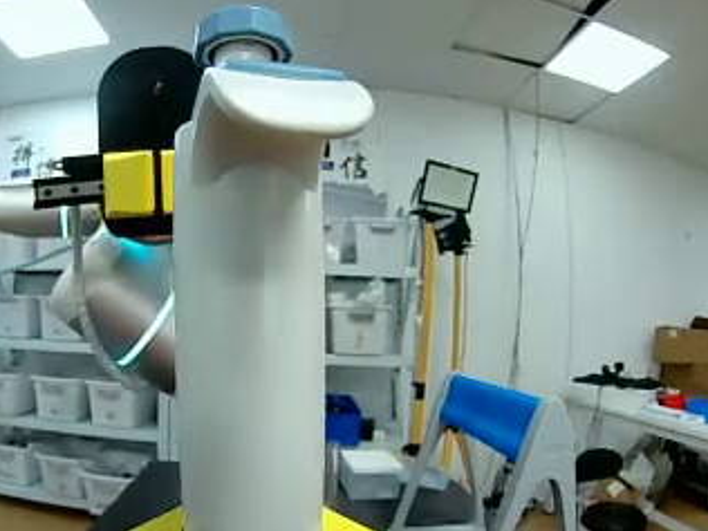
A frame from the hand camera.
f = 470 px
> What's the depth of point 507,263 in this frame, in metres? Just the number.
2.94
> the depth at point 330,50, in metres? Just the number.
2.54
> Tell me the distance from the camera to point 346,193. Answer in metres. Just the number.
2.83
